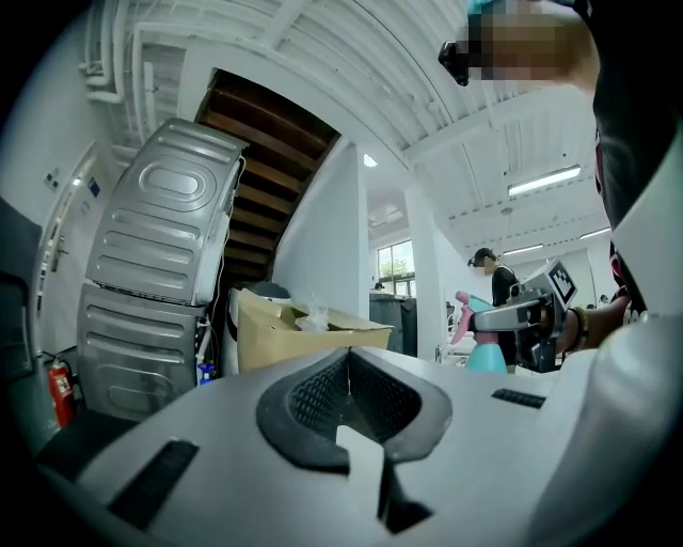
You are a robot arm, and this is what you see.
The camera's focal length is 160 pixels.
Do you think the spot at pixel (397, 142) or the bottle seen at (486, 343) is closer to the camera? the bottle seen at (486, 343)
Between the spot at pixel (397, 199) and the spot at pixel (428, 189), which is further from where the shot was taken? the spot at pixel (397, 199)
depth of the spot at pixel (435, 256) 1.45 metres
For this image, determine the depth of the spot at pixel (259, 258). 2.11 metres
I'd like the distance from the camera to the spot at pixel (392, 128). 1.31 metres
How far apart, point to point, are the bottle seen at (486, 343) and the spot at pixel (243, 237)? 2.24 metres
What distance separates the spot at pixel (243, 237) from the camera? 1.81 metres
